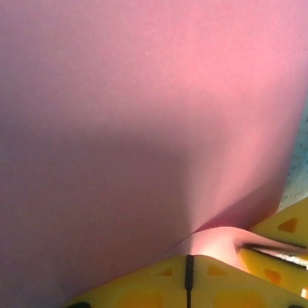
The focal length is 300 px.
In this image, the depth of the paper seen at (130, 114) is roughly 2.3 inches.
Of point (67, 71) and point (254, 59), the one farther from the camera is point (254, 59).
The estimated depth of point (208, 74) from the camera is 2.6 inches.
Measured point to point, the paper seen at (130, 114) and point (254, 59) are 1.4 inches apart.
